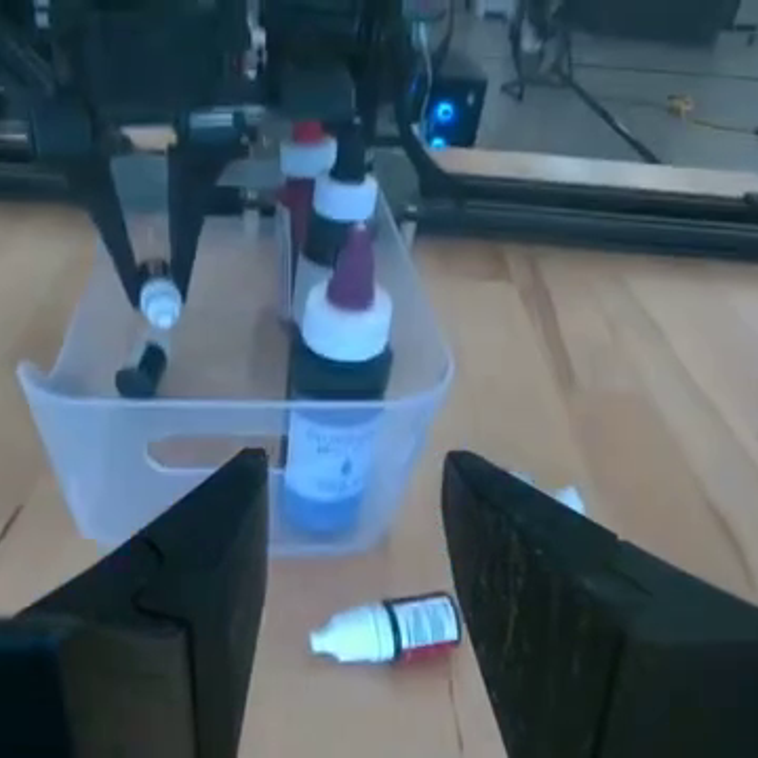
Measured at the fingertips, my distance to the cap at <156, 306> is 211mm.
